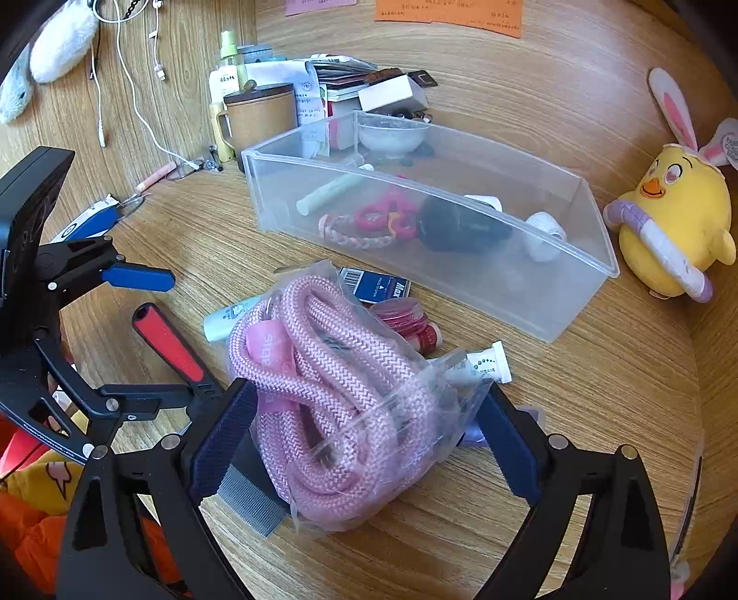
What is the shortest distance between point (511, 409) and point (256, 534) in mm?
121

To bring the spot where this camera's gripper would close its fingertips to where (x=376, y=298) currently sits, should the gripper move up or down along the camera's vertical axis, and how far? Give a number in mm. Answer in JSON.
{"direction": "up", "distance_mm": 41}

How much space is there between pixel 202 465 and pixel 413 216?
151mm

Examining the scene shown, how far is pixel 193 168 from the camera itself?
35.7 cm

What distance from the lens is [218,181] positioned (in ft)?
1.06

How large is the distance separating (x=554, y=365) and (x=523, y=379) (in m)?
0.03

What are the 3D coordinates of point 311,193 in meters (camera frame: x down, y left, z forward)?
(-0.076, 0.035, 0.180)

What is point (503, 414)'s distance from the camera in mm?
83

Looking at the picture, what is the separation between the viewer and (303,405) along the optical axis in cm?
10.9

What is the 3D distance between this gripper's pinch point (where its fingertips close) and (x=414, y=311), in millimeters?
49

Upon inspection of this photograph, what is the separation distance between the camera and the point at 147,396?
10.7cm

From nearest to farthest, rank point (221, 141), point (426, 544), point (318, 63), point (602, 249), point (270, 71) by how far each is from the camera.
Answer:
point (426, 544) → point (602, 249) → point (318, 63) → point (270, 71) → point (221, 141)

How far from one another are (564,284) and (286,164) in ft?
0.61

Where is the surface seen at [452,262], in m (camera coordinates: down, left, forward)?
(-0.026, -0.053, 0.163)

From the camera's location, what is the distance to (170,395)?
0.12 metres

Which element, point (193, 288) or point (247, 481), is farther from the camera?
point (193, 288)

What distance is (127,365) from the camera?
0.14 metres

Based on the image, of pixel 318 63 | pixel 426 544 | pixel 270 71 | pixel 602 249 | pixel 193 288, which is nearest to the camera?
pixel 426 544

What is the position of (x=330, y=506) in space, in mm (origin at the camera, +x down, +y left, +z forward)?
(69, 11, 80)

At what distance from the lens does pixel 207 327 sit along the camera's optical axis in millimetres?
156

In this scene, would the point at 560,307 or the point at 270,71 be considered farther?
the point at 270,71

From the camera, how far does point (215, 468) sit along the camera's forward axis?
0.219 feet

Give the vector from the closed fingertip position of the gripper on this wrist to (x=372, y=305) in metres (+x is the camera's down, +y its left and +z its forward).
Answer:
(-0.036, -0.004, 0.035)

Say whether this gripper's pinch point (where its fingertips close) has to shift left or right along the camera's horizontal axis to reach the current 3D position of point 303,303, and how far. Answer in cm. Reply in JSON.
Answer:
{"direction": "left", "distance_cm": 2.8}

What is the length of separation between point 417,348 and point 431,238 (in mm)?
64

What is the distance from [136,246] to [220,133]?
0.22 meters

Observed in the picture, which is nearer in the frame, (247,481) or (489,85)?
(247,481)
